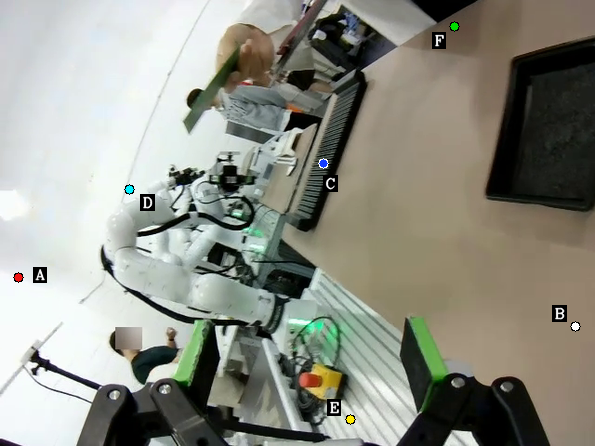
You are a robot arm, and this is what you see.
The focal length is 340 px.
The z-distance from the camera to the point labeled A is three hundred fifty-three centimetres.
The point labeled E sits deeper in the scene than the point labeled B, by forty-nine centimetres.
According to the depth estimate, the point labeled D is four hundred sixty-eight centimetres from the camera.
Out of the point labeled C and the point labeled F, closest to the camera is the point labeled F.
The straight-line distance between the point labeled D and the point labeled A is two hundred twenty-three centimetres.
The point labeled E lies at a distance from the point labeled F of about eighty-eight centimetres.
